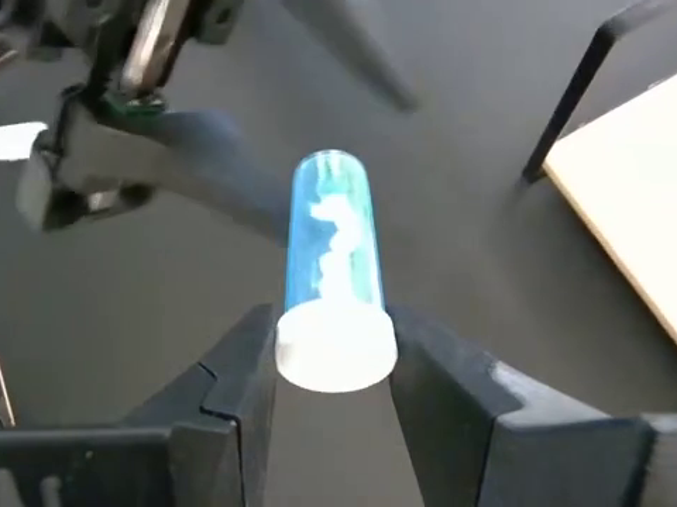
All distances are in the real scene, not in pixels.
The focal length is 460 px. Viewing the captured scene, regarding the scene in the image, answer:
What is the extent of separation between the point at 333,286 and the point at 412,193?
31.2 centimetres

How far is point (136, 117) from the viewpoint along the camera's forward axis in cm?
14.2

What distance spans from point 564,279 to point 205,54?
1.298 feet

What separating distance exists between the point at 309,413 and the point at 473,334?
144mm

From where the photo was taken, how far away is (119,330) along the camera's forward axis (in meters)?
0.415

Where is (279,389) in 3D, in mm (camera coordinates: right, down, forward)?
(-49, 113, 379)

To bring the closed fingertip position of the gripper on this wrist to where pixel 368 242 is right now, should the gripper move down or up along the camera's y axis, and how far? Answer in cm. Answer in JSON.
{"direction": "up", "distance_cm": 2.1}

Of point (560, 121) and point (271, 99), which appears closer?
point (560, 121)

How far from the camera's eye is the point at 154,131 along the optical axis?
0.138 m

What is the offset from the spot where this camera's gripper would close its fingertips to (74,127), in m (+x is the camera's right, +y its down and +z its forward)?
(-0.082, -0.057, 0.024)

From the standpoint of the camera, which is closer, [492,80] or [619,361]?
[619,361]

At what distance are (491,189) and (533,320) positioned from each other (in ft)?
0.354

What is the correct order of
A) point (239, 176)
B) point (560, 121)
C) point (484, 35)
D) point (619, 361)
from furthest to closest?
point (484, 35), point (619, 361), point (560, 121), point (239, 176)

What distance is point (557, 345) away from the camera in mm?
350

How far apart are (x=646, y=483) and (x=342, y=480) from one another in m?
0.354

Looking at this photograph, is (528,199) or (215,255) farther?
(215,255)

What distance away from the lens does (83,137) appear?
5.20 inches

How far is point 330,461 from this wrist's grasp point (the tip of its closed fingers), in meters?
0.290

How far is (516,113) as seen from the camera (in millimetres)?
391

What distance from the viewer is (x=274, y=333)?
0.089 m

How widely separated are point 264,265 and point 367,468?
0.184 metres

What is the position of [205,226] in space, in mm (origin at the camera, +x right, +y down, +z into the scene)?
(-126, -26, 421)

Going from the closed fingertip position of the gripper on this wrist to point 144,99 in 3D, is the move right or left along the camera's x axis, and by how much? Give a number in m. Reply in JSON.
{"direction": "left", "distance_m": 0.066}

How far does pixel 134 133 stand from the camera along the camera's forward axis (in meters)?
0.133

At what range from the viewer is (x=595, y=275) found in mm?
355

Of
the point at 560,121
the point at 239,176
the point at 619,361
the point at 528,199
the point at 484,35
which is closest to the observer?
the point at 239,176

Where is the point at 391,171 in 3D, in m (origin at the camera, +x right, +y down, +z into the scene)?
(0.044, -0.071, 0.400)
